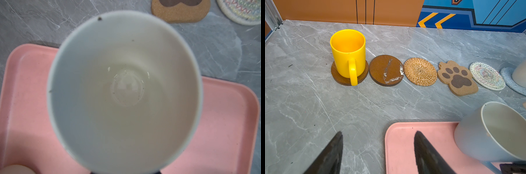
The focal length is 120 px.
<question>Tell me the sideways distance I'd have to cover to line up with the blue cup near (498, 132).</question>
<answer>Right 0.233 m.</answer>
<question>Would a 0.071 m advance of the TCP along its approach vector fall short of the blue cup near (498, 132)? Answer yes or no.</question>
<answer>Yes.</answer>
